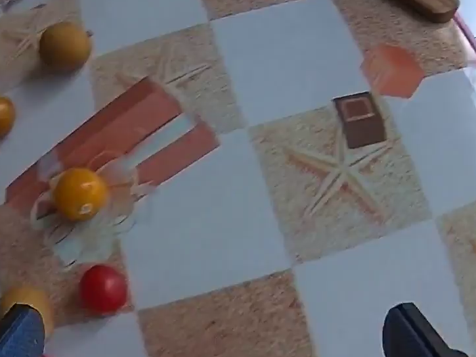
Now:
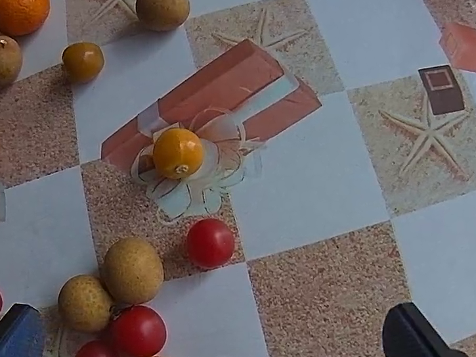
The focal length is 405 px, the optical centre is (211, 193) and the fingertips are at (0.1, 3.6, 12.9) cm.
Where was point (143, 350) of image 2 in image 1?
out of view
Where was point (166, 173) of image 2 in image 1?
[68, 216]
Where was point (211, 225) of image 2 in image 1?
[102, 272]
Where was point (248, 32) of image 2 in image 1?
[150, 69]
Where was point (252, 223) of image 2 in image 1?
[143, 271]
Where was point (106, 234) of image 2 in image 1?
[7, 278]
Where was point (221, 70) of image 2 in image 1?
[119, 111]
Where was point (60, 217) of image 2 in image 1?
out of view
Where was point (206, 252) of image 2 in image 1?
[97, 299]
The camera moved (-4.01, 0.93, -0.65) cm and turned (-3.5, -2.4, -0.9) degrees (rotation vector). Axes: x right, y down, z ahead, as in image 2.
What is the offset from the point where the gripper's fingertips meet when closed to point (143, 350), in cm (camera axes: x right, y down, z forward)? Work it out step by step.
Match in image 1: out of view, so can't triangulate
Depth by eye ≈ 15.4 cm
Right of the camera ≈ -2.8 cm
Down from the camera ≈ 6.3 cm
From the fingertips = (right, down, depth) − fingertips = (-2.8, 6.3, 15.4) − (0.1, 3.6, 12.9) = (-2.9, 2.7, 2.5) cm
Between the fingers? no
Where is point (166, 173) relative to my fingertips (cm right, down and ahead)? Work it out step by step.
Match in image 1: (68, 216)
Lens distortion: too large to triangulate
Depth by eye ≈ 17.3 cm
Right of the camera = (x − centre x) × depth ÷ focal length = (166 − 211) × 17.3 ÷ 405 = -1.9 cm
Down from the camera = (y − centre y) × depth ÷ focal length = (173 − 193) × 17.3 ÷ 405 = -0.9 cm
From the fingertips = (right, down, depth) − fingertips = (-1.9, -0.9, 17.3) − (0.1, 3.6, 12.9) = (-2.0, -4.5, 4.4) cm
Between the fingers? no
